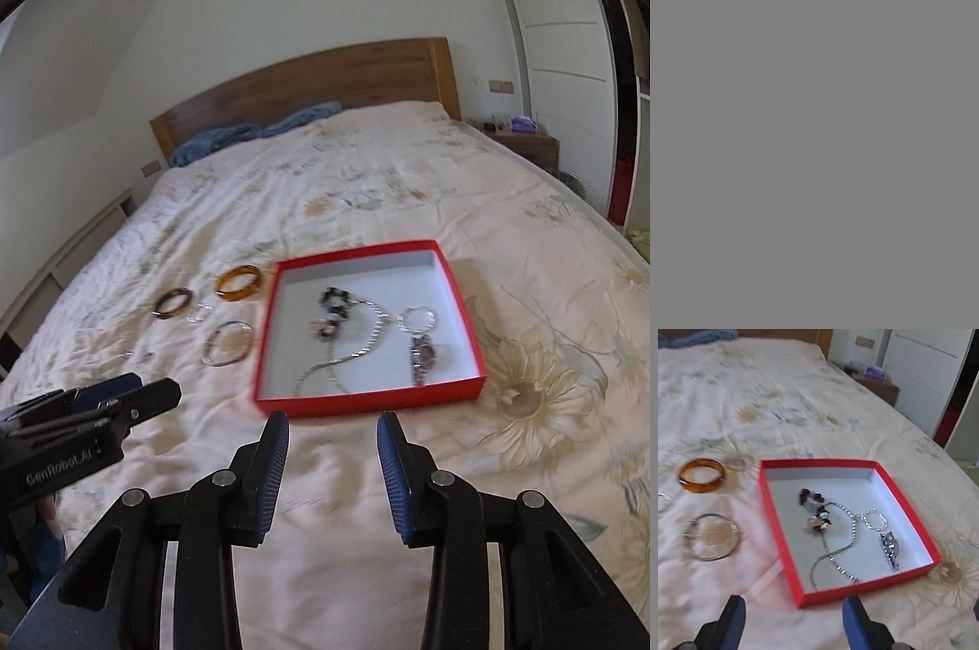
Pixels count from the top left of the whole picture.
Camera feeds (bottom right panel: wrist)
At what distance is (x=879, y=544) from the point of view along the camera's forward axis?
1.098ft

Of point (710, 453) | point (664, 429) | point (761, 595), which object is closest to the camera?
point (761, 595)

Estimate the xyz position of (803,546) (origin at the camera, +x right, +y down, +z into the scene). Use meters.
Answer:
(-0.018, 0.069, 0.299)

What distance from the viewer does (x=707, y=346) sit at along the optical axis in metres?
1.068

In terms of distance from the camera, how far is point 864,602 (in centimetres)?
25.0

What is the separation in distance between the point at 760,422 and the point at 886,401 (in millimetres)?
1523

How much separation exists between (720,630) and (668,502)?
0.294 meters

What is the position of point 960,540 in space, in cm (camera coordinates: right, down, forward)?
(24.4, 7.5, 36.9)

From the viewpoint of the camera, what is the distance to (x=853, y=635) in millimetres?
90

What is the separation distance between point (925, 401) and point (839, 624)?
169.4cm

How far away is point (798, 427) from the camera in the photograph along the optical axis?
0.540 metres

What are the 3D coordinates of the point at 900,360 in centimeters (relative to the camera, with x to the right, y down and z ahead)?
(65.1, -104.1, 171.6)

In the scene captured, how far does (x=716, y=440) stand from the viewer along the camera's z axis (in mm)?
446

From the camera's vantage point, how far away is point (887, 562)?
1.030 ft

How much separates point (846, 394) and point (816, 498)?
636mm

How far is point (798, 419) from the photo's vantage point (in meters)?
0.579

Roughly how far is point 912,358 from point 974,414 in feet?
1.960

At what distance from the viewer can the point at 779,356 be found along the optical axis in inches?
46.67

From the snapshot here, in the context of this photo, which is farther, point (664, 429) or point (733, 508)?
point (664, 429)

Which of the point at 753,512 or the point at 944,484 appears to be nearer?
the point at 753,512

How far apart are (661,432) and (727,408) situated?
17.7 cm

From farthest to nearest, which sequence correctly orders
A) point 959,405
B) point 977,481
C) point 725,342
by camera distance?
point 977,481 → point 959,405 → point 725,342
